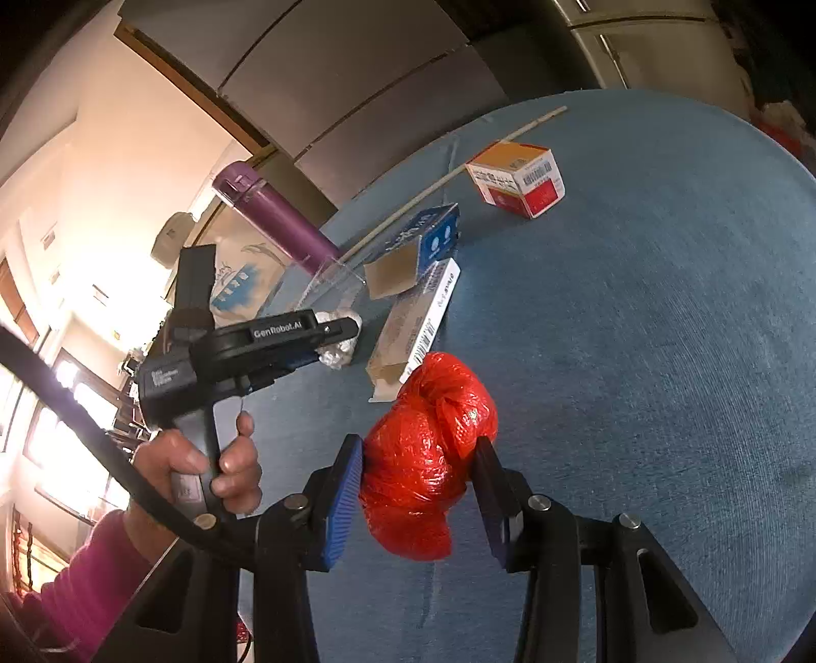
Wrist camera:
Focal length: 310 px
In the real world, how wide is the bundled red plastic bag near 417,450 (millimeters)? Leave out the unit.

40

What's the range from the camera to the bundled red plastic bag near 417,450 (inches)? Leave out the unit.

4.2

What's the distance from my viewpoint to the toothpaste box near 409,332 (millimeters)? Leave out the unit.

211

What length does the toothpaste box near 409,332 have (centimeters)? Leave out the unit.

12.0

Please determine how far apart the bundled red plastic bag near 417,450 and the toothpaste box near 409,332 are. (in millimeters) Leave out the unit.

116

